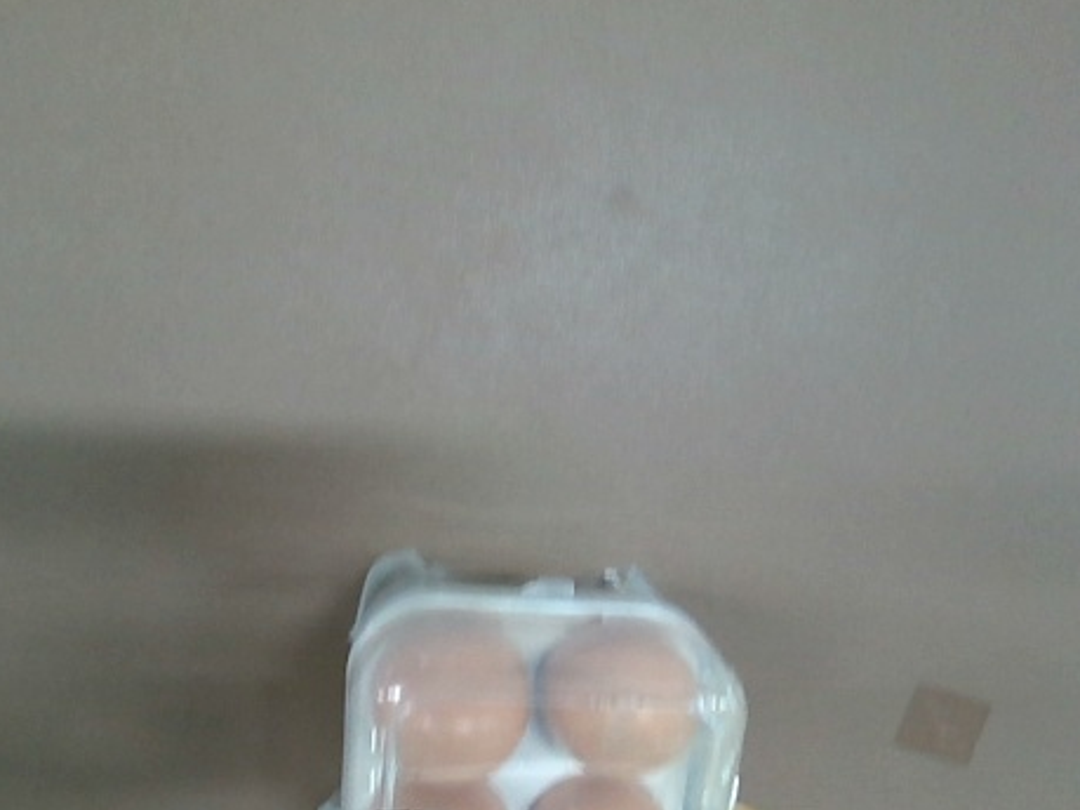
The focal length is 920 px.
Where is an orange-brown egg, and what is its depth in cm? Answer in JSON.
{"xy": [452, 676], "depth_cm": 23.1}
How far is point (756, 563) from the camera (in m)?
0.287
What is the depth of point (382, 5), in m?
0.247
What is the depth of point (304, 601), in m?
0.274
